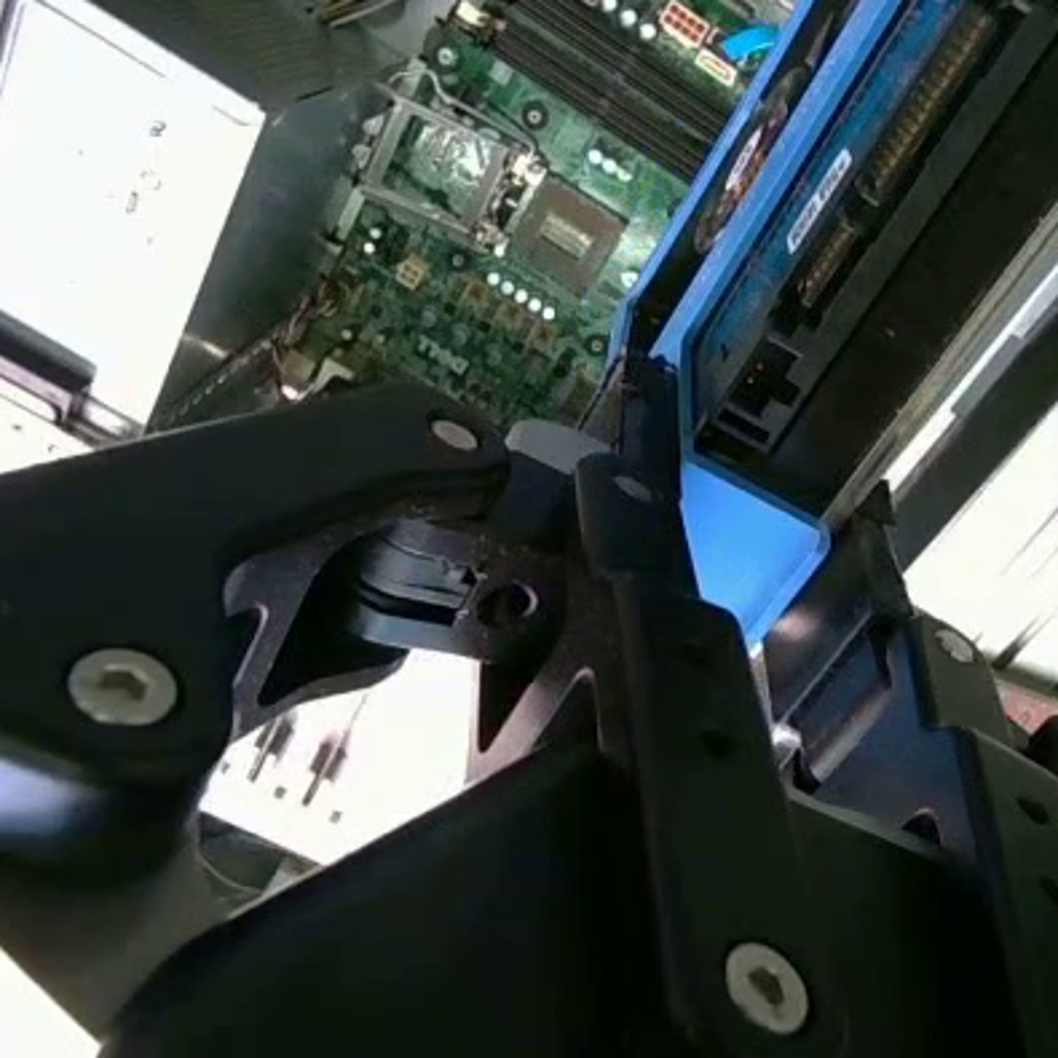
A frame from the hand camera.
Prompt: Width of the processor chip at (566,234) please. (Unit: inches) Answer in a sentence.
Response: My estimate is 1.6 in.

